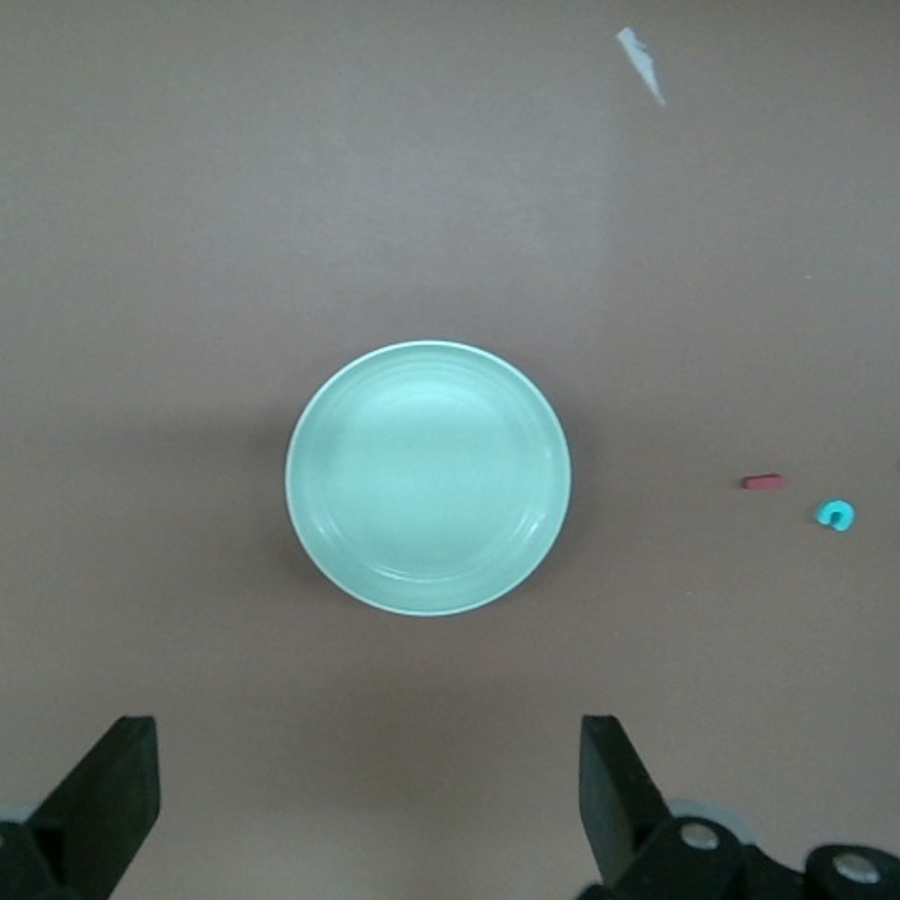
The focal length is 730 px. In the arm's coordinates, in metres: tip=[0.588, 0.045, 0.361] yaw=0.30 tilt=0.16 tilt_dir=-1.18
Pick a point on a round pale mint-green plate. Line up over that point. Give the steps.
Round pale mint-green plate: pixel (430, 454)
Spot straight below the gripper: (394, 422)
Gap right in the picture ≈ 0.025 m
Gap up in the picture ≈ -0.023 m
Picture right, in the arm's axes = (cos(yaw), sin(yaw)) = (cos(0.30), sin(0.30)) = (0.955, 0.296)
Picture up, in the arm's axes = (-sin(yaw), cos(yaw)) = (-0.296, 0.955)
Move = gap right · picture right + gap up · picture up = 0.025 · (0.955, 0.296) + (-0.023) · (-0.296, 0.955) = (0.031, -0.015) m
Goal = tip + move = (0.588, 0.045) + (0.031, -0.015) = (0.619, 0.030) m
Distance to move = √(0.031² + (-0.015)²) = 0.034 m
Lined up before the move (within 0.02 m)? 0.034 ≥ 0.02, so no
